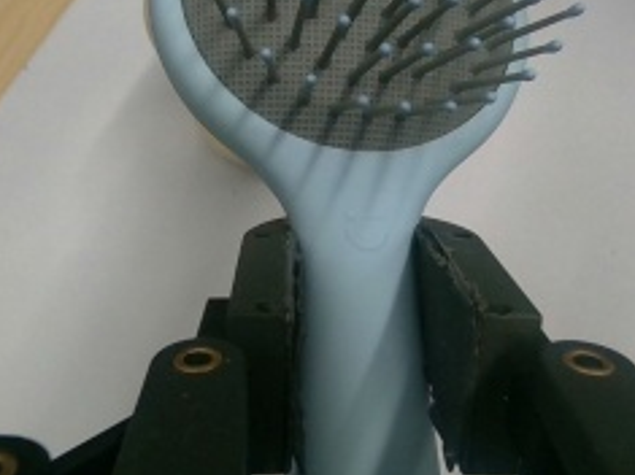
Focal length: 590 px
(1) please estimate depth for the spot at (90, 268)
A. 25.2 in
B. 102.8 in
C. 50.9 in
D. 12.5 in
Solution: D
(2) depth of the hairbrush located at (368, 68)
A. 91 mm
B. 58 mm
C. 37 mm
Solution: A
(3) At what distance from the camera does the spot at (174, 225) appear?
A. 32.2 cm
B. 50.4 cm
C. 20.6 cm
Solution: A
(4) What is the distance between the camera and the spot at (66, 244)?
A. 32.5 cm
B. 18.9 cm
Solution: A
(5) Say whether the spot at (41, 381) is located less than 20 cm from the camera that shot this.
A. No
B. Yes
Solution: A
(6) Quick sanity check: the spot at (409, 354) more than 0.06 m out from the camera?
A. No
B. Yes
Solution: B
